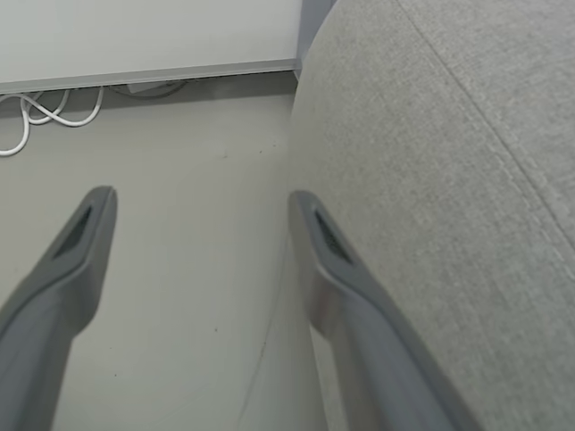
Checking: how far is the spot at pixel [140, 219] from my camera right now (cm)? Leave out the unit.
54.8
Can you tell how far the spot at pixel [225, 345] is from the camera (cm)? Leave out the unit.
46.0
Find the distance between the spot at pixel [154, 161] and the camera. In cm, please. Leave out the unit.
61.4
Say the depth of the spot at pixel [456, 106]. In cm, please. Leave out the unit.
19.7
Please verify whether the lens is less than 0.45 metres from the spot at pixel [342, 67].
yes
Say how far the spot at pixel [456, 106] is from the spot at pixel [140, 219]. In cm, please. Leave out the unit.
44.2
